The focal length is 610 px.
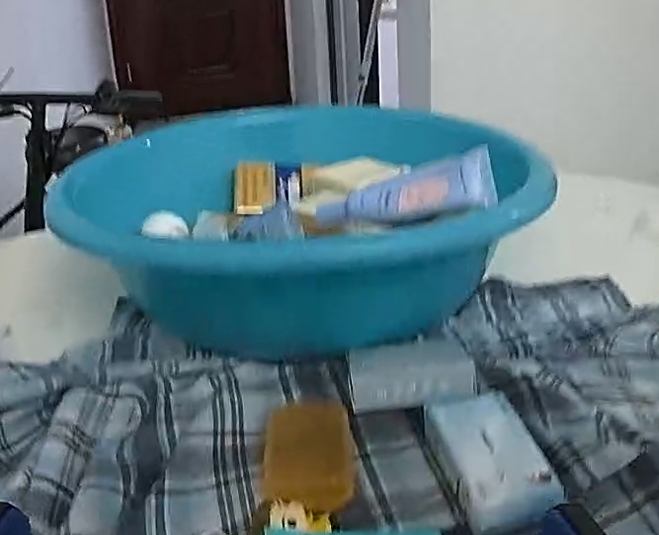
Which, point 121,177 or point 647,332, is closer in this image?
point 647,332

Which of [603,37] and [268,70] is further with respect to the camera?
[268,70]

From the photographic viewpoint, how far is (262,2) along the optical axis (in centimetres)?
390.1

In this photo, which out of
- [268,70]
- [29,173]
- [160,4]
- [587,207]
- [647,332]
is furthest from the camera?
[268,70]

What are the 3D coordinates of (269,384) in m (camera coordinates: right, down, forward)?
(-0.035, 0.067, 0.345)

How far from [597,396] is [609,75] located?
172.2 cm

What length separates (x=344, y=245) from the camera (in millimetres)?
270

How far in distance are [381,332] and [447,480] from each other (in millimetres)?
99

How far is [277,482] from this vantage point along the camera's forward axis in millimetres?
255

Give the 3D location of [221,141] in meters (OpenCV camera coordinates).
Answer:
(-0.097, -0.116, 0.543)

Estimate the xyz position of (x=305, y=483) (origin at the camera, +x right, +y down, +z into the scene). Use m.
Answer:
(-0.010, 0.094, 0.255)

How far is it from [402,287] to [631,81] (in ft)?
5.950

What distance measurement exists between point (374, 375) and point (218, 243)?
0.333ft

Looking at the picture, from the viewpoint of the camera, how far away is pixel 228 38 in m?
3.971

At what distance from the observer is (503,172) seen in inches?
17.42

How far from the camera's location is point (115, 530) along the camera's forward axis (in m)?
0.234

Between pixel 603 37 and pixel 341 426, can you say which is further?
pixel 603 37

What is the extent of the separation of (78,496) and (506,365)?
0.249m

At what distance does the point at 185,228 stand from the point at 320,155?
163 millimetres

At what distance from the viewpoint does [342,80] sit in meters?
3.246

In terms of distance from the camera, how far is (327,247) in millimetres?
269

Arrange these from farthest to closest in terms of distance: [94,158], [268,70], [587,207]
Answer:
[268,70] > [587,207] > [94,158]

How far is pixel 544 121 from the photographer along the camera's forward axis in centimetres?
175.9
